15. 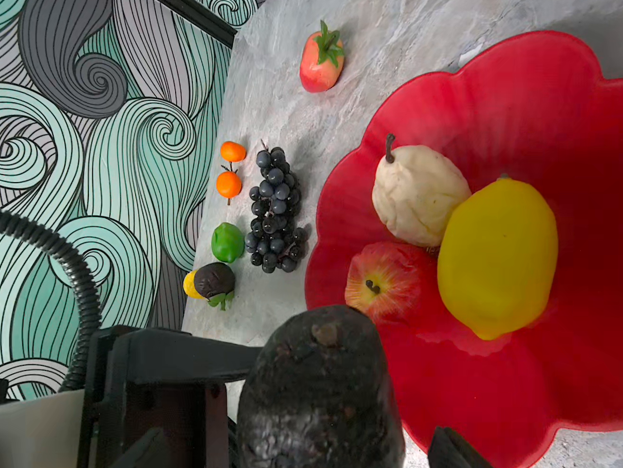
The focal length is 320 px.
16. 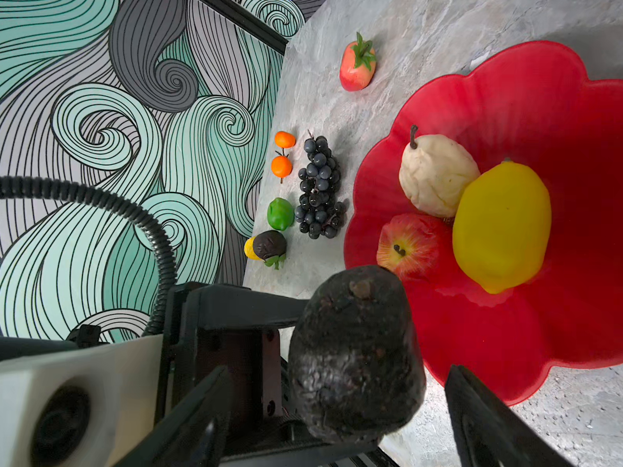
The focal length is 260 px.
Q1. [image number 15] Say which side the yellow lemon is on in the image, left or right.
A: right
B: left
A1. A

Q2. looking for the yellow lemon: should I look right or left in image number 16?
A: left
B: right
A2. B

